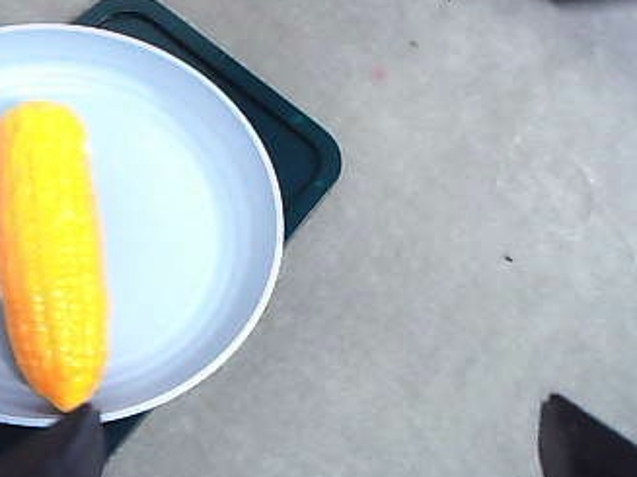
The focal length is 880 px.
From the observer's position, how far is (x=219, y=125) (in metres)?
0.465

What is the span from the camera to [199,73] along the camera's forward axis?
1.628 feet

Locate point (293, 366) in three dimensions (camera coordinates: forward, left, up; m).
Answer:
(0.438, 0.012, -0.063)

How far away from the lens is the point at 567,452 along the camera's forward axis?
108mm

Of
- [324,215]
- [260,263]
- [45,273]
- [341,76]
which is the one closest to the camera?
[45,273]

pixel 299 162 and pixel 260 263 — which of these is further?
pixel 299 162

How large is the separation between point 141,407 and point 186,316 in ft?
0.188

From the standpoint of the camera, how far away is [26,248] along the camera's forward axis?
15.19 inches

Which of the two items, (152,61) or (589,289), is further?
(589,289)

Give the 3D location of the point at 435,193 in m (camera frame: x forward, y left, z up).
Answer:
(0.510, -0.068, 0.026)

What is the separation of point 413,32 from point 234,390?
0.872ft

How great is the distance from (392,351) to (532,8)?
281mm

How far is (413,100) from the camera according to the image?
21.11 inches

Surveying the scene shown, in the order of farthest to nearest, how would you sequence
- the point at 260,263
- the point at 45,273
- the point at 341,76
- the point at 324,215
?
1. the point at 341,76
2. the point at 324,215
3. the point at 260,263
4. the point at 45,273

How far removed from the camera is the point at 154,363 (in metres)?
0.410

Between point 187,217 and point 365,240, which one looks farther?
point 365,240

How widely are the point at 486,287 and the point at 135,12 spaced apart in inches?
9.86

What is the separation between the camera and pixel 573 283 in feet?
1.675

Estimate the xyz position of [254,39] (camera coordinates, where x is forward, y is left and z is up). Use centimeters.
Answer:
(52.0, 3.8, 11.8)

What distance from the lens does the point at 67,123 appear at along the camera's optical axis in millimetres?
426

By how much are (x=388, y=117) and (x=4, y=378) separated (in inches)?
10.26

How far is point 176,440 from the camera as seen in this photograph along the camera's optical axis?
0.406m
